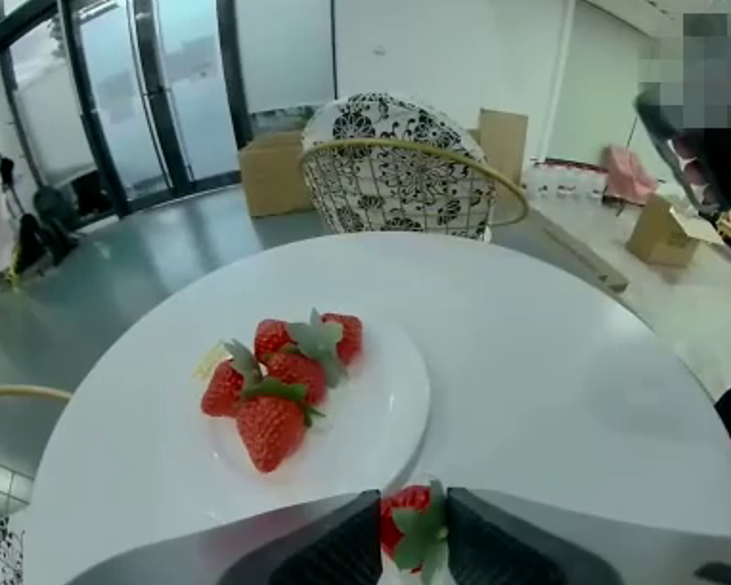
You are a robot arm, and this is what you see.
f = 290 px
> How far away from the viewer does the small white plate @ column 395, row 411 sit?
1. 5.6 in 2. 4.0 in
1
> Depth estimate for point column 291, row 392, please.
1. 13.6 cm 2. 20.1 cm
1
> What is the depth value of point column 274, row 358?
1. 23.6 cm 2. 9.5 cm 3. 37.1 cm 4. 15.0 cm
4
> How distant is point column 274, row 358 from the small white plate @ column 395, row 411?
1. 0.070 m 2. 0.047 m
1
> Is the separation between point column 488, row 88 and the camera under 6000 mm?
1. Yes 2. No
1
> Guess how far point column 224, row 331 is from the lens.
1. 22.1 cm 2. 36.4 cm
1
